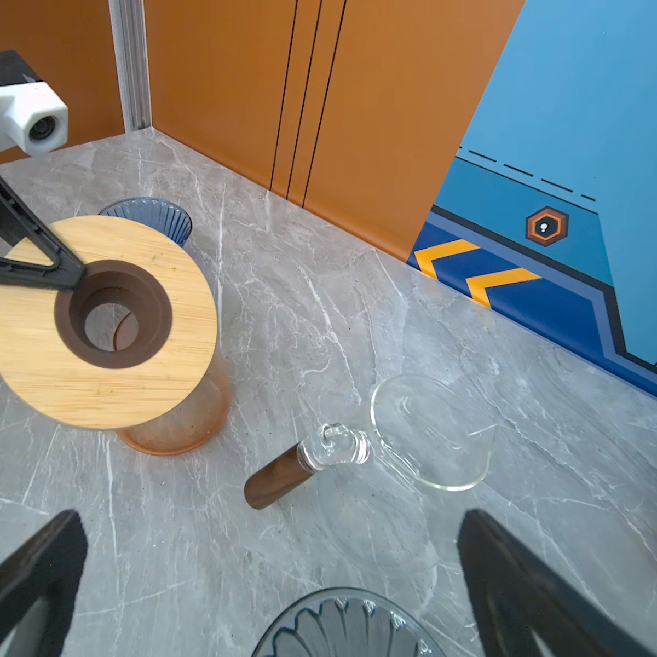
<question>For the dripper at (430,433) to have a smaller x coordinate than the carafe at (188,428), which way must the x-axis increase across the image: right or left?</question>
<answer>left</answer>
<question>With x growing to the right, is centre_x minus the dripper at (430,433)'s x less than zero?</question>
<answer>yes</answer>
